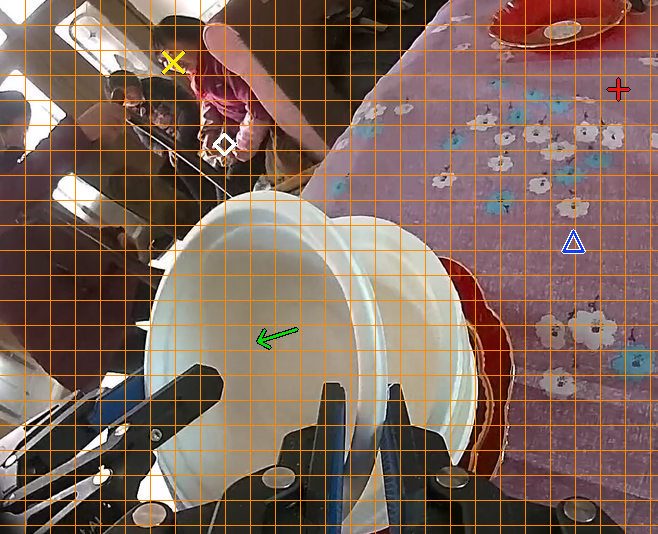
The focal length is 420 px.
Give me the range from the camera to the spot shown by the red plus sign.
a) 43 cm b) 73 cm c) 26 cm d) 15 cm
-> c) 26 cm
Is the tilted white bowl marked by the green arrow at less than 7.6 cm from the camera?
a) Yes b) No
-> b) No
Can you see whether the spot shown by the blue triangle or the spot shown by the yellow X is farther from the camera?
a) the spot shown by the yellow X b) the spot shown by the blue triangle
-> a) the spot shown by the yellow X
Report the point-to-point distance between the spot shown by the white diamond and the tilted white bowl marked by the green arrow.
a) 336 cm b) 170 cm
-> b) 170 cm
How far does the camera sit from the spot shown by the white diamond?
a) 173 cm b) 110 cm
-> a) 173 cm
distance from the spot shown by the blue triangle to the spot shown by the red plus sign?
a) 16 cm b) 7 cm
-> a) 16 cm
